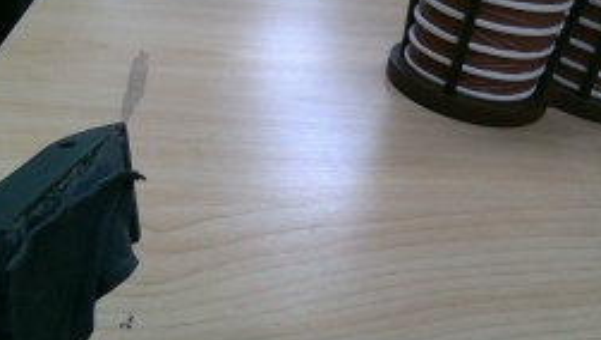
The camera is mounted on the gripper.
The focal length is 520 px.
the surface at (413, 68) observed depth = 0.320 meters.
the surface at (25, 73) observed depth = 0.276 meters.
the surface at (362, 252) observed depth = 0.200 meters.
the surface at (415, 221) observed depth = 0.220 meters.
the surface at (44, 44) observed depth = 0.306 meters.
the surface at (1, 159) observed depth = 0.216 meters.
